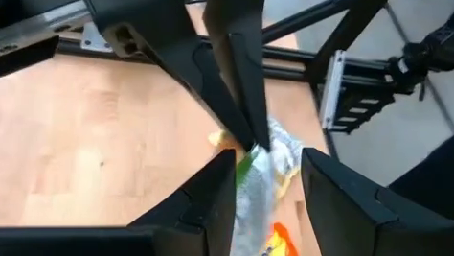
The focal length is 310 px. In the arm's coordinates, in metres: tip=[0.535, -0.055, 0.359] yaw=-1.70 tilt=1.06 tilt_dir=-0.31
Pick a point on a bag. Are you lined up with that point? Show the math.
Bag: at (259, 201)
Spot straight below the gripper: (247, 182)
Offset right in the picture ≈ 0.006 m
Offset up in the picture ≈ -0.005 m
Picture right, in the arm's axes = (cos(yaw), sin(yaw)) = (cos(-1.70), sin(-1.70)) = (-0.129, -0.992)
Picture up, in the arm's axes = (-sin(yaw), cos(yaw)) = (0.992, -0.129)
Move = offset right × picture right + offset up × picture up = 0.006 × (-0.129, -0.992) + (-0.005) × (0.992, -0.129) = (-0.006, -0.005) m
Target = tip + move = (0.535, -0.055) + (-0.006, -0.005) = (0.529, -0.060) m
Distance to move = √((-0.006)² + (-0.005)²) = 0.008 m
Lined up (within 0.02 m)? 0.008 < 0.02, so yes
